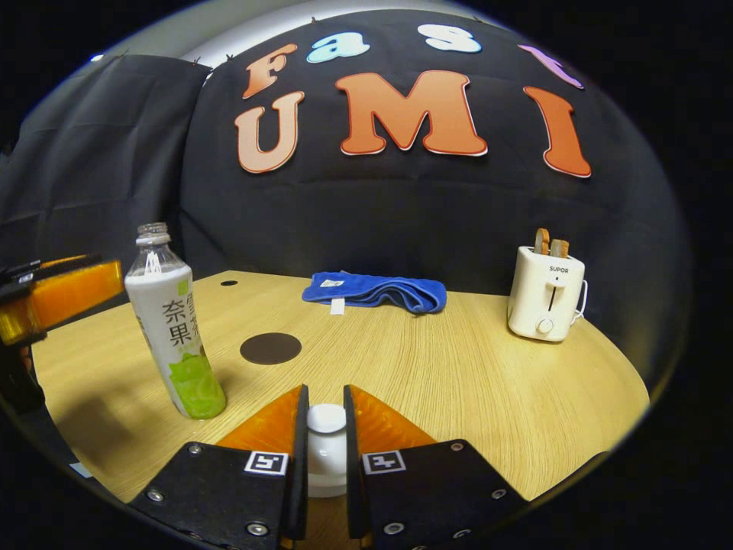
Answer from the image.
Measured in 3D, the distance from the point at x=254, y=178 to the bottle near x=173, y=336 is 65.7 centimetres.
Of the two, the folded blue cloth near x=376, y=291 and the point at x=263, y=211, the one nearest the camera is the folded blue cloth near x=376, y=291.
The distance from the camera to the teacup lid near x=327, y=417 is 10.6 centimetres.
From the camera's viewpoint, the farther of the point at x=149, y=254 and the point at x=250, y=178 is the point at x=250, y=178.
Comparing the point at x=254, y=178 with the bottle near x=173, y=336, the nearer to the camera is the bottle near x=173, y=336.
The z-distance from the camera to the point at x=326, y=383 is 24.8 centimetres.
